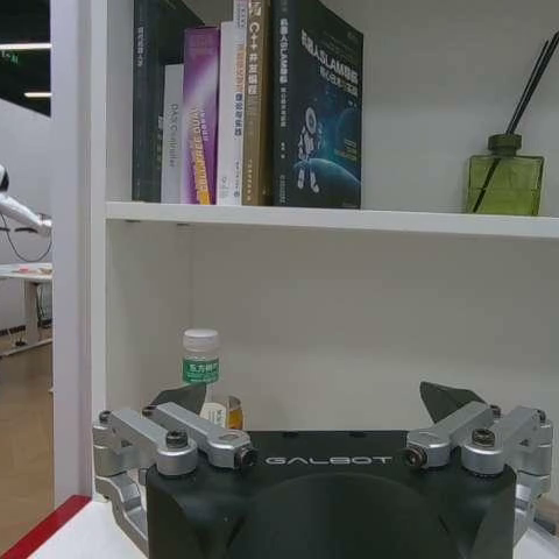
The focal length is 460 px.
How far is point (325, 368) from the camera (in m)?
0.702
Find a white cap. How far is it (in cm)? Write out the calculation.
Pixel: (202, 340)
Edges: (183, 340), (219, 340)
Span in pixels = 219 - 183 = 36 px
True span ~ 4.1 cm
Distance from the camera = focal length * true span / span in pixels = 460 * 4.1 / 36 = 52.4 cm
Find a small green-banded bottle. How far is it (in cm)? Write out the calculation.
Pixel: (512, 189)
Edges: (468, 171), (541, 177)
Span in pixels = sqrt((541 - 468)**2 + (177 - 171)**2) = 73 px
True span ~ 9.0 cm
Distance from the camera = focal length * true span / span in pixels = 460 * 9.0 / 73 = 56.7 cm
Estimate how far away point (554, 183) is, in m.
0.614
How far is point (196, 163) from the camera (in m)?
0.531
